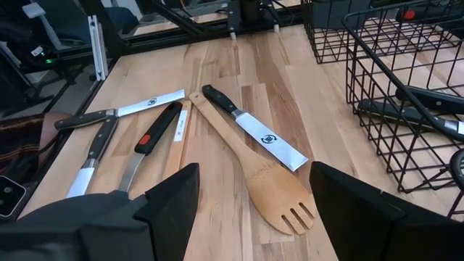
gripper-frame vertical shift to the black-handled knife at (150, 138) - Down 7.7 cm.
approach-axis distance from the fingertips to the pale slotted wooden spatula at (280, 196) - 13.2 cm.
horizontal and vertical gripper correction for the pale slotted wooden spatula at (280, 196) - Right 4.0 cm, down 11.1 cm.
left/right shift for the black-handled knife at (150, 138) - Left 13.9 cm.
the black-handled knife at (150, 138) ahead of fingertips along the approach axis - 22.7 cm.
